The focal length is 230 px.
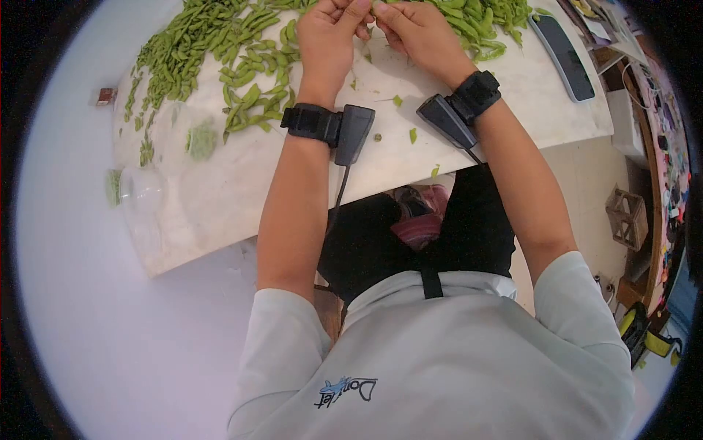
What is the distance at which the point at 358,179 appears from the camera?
27.9 cm

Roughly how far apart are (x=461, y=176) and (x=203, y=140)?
53.8cm

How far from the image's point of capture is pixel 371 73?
0.231 meters

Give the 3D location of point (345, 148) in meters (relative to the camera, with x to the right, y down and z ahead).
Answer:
(-0.017, -0.090, 0.235)

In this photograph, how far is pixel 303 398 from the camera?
168 mm

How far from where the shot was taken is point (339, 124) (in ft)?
0.731

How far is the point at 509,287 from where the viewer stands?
366 mm

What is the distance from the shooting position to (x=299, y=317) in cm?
22.5

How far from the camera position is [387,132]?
0.253m

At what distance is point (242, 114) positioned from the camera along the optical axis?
0.261 meters

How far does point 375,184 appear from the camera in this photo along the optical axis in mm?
278

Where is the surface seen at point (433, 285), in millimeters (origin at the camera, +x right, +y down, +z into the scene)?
(127, 95, 372)

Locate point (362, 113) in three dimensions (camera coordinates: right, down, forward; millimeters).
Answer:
(2, -125, 218)
